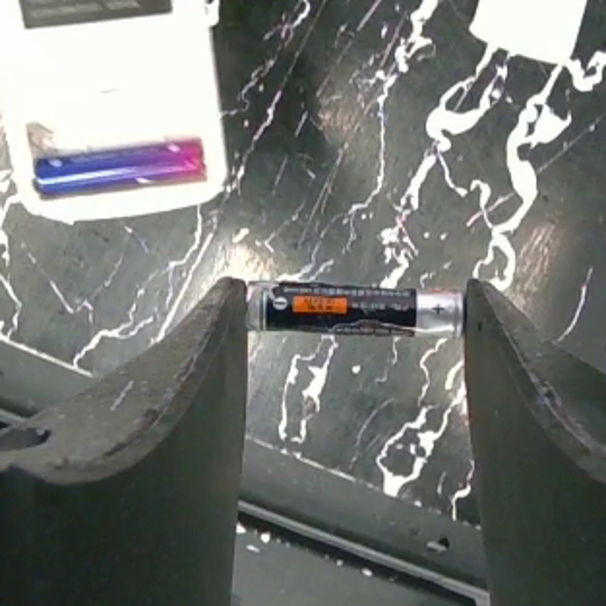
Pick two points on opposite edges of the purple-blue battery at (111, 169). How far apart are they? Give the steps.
Physical size ≈ 4.4 cm
Edge pixels: (33, 178), (204, 159)
Size in pixels = √((204 − 33)² + (178 − 159)²) = 172 px
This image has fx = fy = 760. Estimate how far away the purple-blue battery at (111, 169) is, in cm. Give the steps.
Distance = focal length × physical size / size in pixels = 760 × 4.4 / 172 = 19.4 cm
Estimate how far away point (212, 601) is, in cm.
10.4
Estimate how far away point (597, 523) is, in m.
0.064
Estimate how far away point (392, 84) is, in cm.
34.9
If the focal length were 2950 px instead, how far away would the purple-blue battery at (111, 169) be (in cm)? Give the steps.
Distance = focal length × physical size / size in pixels = 2950 × 4.4 / 172 = 75.5 cm
